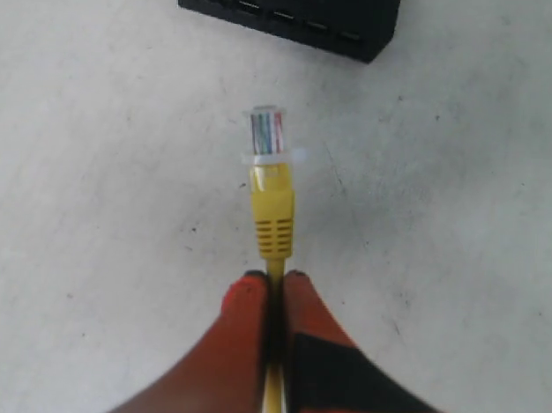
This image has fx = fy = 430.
> how far away is the surface at [70, 286] from the camera in this shot
(A) 7.4 cm
(B) 31.5 cm
(C) 15.2 cm
(D) 3.6 cm
(C)
> So how far away from us is the surface at [371, 33] in this picture?
(A) 24.8 cm
(B) 37.9 cm
(C) 10.7 cm
(D) 16.3 cm
(D)
> Can you tell me whether the surface at [249, 307] or the surface at [434, 39] is closer to the camera?
(A) the surface at [434, 39]
(B) the surface at [249, 307]
(B)
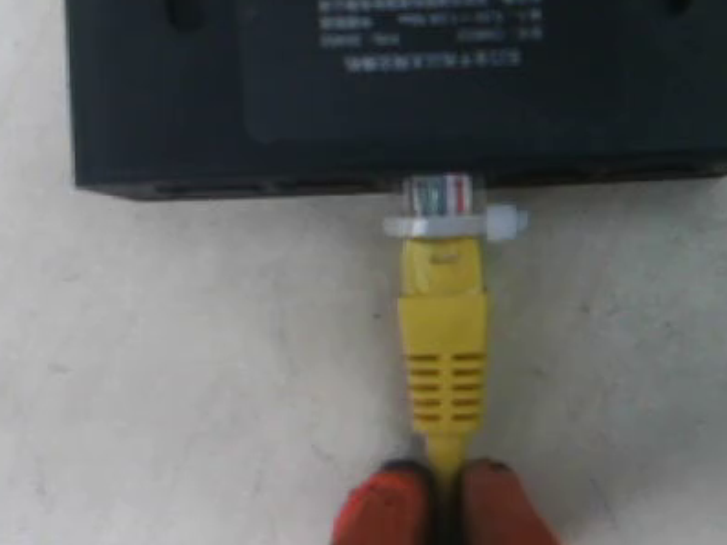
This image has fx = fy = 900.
> how far away is the surface at [21, 348] from the camera in this shot
(A) 12.8 cm
(B) 21.1 cm
(A)
> So how far away from us is the surface at [328, 170] in this picture?
(A) 9.7 cm
(B) 13.8 cm
(C) 19.8 cm
(D) 6.8 cm
(A)
> Can you tell me whether the surface at [711, 117] or the surface at [204, 485] is closer to the camera?
(A) the surface at [711, 117]
(B) the surface at [204, 485]
(A)
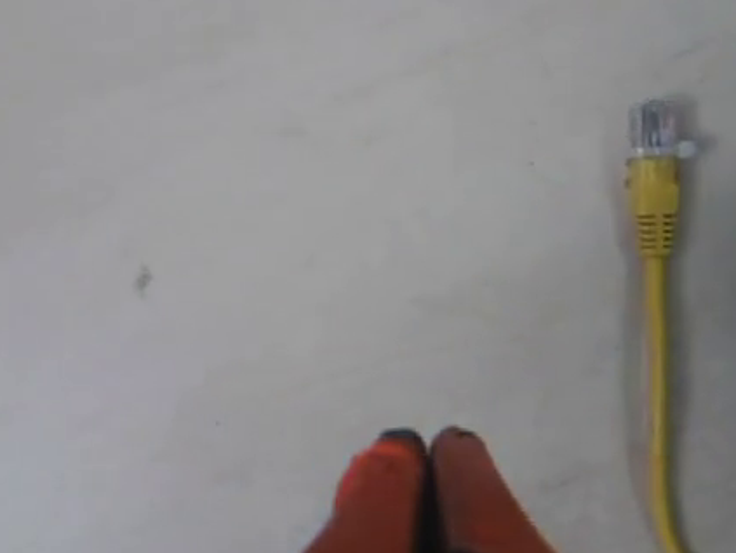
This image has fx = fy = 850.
> how far away is the surface at [416, 235] from the camera in this shot
(A) 41.4 cm
(B) 22.2 cm
(C) 11.9 cm
(B)
> So how far away from us is the surface at [354, 261] in this picture?
(A) 88.7 cm
(B) 44.3 cm
(C) 177.6 cm
(D) 22.1 cm
(D)
